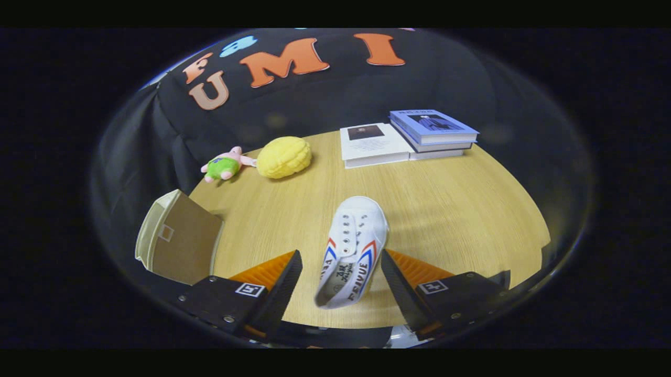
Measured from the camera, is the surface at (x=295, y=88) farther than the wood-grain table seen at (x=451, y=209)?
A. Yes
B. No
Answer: A
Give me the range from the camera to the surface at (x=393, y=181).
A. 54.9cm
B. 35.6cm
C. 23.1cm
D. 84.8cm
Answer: B
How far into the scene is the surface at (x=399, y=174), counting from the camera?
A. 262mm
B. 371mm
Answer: B
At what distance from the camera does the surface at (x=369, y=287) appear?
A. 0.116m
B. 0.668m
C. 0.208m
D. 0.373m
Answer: C
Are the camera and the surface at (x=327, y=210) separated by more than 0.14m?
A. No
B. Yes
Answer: B
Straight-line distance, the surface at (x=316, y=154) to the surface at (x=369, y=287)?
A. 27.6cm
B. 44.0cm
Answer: B
